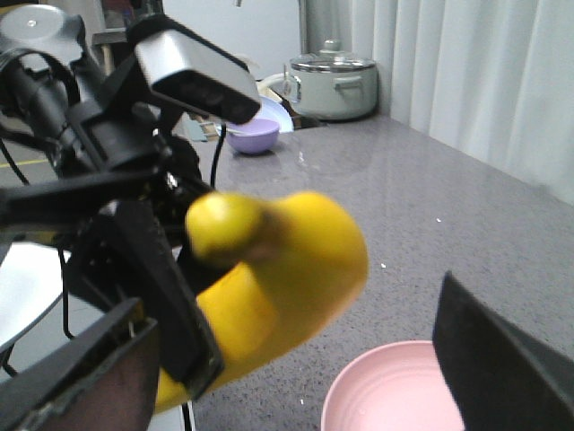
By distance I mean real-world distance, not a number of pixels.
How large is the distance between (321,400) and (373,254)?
0.256 meters

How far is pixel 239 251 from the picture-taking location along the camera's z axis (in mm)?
99

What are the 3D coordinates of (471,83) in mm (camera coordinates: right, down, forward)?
(375, -244, 891)

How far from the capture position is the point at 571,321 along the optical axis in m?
0.490

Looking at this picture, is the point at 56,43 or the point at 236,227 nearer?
the point at 236,227

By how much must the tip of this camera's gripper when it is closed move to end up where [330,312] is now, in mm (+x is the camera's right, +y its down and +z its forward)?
(12, 2, 23)

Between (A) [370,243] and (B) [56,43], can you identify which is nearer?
(B) [56,43]

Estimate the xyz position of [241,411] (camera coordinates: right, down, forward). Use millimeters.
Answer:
(-38, 185, 399)

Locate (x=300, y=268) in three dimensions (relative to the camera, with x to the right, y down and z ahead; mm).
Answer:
(4, 17, 120)

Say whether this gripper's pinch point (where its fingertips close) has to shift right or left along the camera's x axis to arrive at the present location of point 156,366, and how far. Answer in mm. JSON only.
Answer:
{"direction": "left", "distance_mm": 37}

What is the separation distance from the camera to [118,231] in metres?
0.186

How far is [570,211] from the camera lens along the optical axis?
713mm

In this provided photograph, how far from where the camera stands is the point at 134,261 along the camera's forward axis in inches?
7.33

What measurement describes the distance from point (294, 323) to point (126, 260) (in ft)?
0.280

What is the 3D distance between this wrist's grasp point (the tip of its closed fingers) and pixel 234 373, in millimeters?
78

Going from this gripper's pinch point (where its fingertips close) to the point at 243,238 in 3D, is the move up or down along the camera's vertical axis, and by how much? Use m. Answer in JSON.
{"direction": "up", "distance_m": 0.025}

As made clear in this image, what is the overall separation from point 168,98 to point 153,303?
0.099 metres

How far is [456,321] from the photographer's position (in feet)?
0.339

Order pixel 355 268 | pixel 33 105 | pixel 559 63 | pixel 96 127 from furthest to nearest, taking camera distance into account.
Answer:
pixel 559 63 → pixel 33 105 → pixel 96 127 → pixel 355 268

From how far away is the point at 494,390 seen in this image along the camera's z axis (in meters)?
0.088

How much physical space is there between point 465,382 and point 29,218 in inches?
6.69

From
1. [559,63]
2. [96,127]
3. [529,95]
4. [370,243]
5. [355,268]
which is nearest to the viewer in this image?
[355,268]

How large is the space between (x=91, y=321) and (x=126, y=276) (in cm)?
36.3

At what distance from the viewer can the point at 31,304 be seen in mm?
533

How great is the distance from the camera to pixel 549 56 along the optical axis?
2.337ft

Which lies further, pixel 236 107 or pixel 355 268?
pixel 236 107

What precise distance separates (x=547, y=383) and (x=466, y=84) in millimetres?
939
